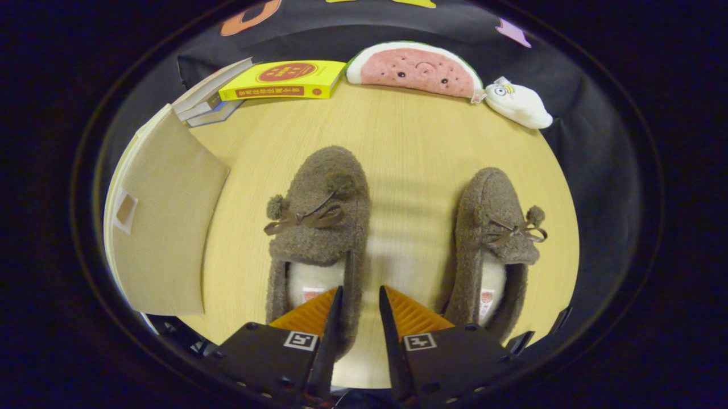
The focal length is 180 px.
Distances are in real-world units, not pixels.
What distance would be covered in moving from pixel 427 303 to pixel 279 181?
24.3cm

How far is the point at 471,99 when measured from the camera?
0.999 ft

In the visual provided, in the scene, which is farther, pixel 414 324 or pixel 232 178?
pixel 232 178

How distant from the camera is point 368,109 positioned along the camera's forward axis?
28.0 centimetres

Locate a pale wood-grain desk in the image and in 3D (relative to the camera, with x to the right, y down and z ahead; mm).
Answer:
(409, 147), at (58, -99, 247)

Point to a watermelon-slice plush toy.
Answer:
(416, 69)

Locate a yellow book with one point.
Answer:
[284,81]

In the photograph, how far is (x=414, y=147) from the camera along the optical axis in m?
0.249

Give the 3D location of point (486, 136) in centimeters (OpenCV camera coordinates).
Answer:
(22.8, -15.9, 27.6)

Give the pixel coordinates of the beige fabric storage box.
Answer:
[165,227]

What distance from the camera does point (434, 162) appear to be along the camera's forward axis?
0.240 metres

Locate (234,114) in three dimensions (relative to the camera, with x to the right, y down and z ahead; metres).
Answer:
(-0.311, -0.246, 0.274)

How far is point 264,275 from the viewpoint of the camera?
0.164 m

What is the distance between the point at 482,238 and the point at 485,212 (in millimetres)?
30

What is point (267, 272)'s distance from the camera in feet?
0.546

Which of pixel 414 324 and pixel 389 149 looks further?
pixel 389 149

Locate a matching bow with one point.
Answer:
[495, 227]

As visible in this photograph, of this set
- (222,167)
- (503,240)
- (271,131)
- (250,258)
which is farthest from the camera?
(271,131)

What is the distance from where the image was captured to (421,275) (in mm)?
179

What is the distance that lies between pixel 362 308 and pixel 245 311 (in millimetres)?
141

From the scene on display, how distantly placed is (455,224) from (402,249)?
3.05 inches

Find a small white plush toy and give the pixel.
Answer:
(517, 105)

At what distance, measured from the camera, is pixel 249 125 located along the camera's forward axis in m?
0.258
